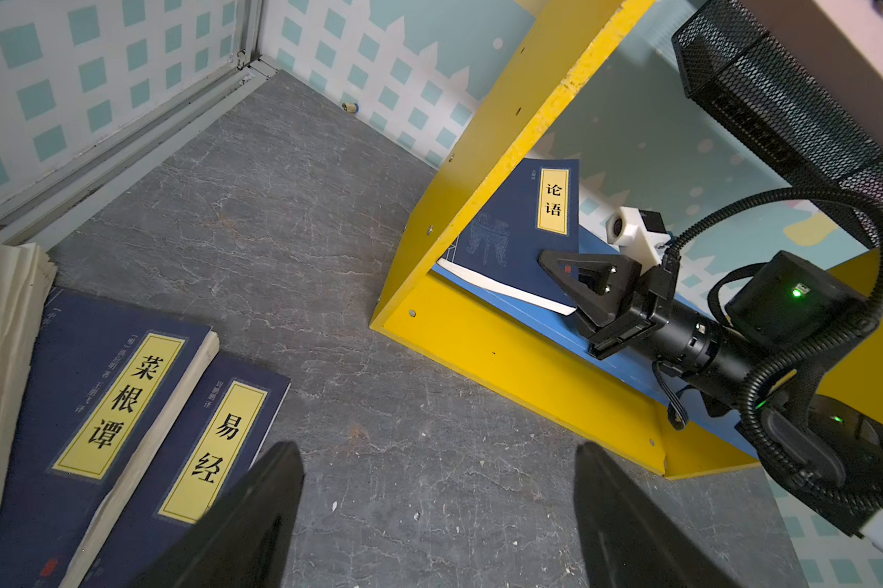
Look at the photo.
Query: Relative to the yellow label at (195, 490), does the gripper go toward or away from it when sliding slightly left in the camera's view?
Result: toward
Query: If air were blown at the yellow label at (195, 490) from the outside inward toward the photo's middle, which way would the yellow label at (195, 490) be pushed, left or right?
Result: right
